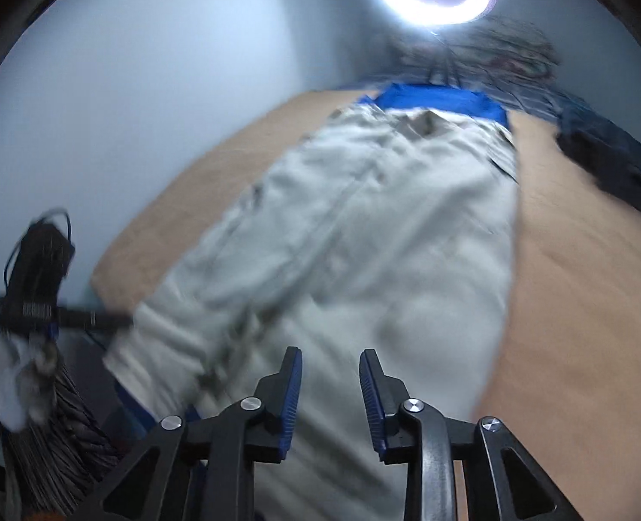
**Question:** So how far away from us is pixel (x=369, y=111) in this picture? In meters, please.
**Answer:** 0.38m

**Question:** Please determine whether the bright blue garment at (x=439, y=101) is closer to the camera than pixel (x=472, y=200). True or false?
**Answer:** false

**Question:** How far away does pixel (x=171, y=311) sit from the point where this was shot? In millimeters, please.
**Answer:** 225mm

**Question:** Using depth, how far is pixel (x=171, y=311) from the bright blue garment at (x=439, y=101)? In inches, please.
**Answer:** 23in

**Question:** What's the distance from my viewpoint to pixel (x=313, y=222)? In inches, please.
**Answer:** 10in

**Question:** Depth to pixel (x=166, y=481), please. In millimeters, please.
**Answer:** 36mm

